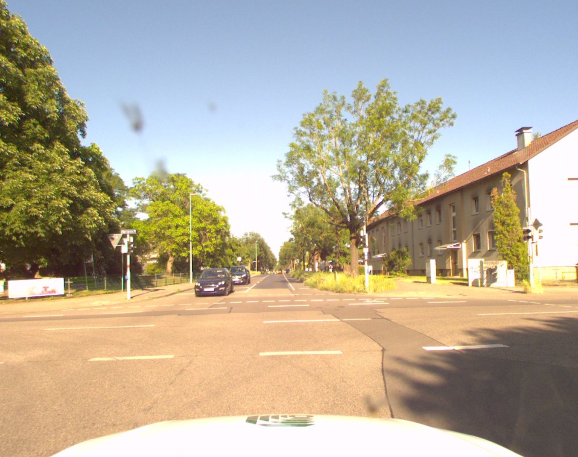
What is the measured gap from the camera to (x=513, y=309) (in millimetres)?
12326

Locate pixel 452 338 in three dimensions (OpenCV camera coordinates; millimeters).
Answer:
(3193, 2131, 8080)

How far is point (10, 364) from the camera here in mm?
6570

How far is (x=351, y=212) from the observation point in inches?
1062

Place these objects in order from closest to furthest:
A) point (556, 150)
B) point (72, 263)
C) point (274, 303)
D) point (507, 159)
point (274, 303), point (72, 263), point (556, 150), point (507, 159)

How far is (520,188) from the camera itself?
26.8 meters

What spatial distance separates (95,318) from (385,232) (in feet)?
142

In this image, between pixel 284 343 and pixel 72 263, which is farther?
pixel 72 263

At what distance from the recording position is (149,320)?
459 inches

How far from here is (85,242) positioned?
22.2 metres

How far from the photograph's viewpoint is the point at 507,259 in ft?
72.8

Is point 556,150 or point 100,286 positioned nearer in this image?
point 100,286

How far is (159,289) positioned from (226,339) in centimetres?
1945

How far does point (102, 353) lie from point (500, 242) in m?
21.0

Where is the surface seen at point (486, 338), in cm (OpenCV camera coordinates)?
(380, 210, 798)

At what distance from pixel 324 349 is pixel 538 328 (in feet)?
16.1

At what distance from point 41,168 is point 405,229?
36852 mm

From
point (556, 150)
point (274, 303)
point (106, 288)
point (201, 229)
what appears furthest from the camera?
point (201, 229)

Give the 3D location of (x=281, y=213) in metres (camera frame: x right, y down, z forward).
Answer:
(-0.85, -1.53, 45.87)

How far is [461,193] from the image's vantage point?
33.6m

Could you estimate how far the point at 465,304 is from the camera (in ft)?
46.8

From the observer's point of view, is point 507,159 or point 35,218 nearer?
point 35,218

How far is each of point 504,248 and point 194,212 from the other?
92.3ft
